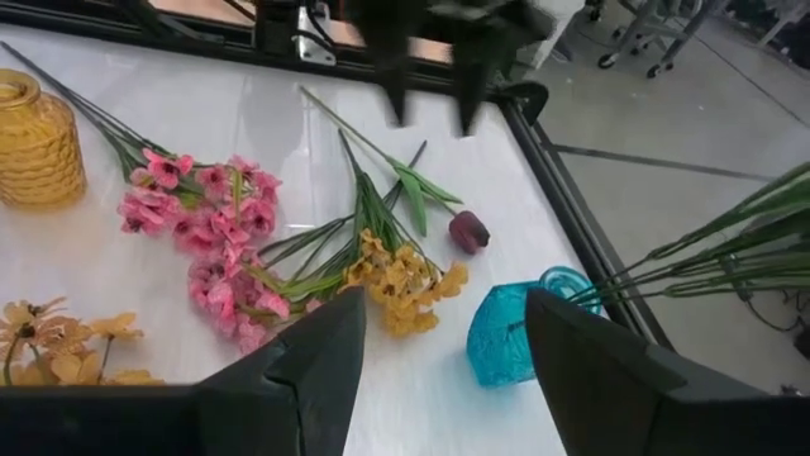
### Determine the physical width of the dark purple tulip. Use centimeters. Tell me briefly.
The dark purple tulip: about 4.2 cm.

